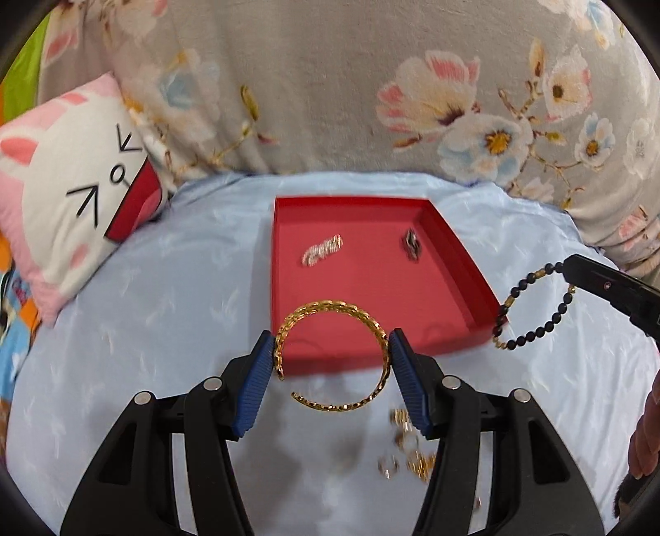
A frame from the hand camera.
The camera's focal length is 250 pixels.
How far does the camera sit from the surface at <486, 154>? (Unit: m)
Estimated at 0.418 m.
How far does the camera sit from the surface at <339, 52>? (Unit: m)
Estimated at 0.284 m.
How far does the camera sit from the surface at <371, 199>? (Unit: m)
Estimated at 0.369 m.
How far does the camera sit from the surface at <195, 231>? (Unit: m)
Estimated at 0.344 m.
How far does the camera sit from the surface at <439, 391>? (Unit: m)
Estimated at 0.072 m.
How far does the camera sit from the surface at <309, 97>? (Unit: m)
Estimated at 0.351 m.
